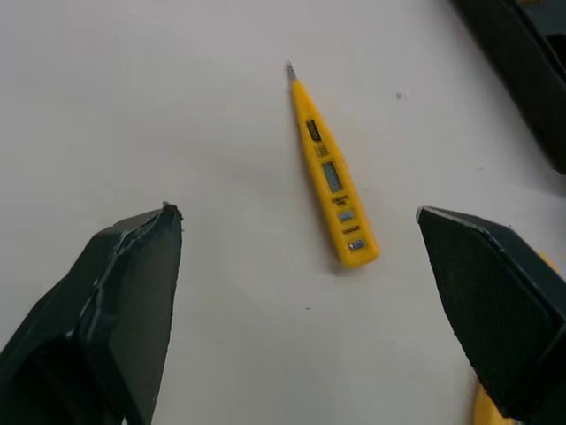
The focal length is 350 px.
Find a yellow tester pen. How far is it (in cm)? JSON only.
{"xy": [350, 230], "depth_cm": 15.4}
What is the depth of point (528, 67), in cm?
19.5
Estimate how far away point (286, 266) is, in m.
0.149
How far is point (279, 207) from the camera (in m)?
0.159
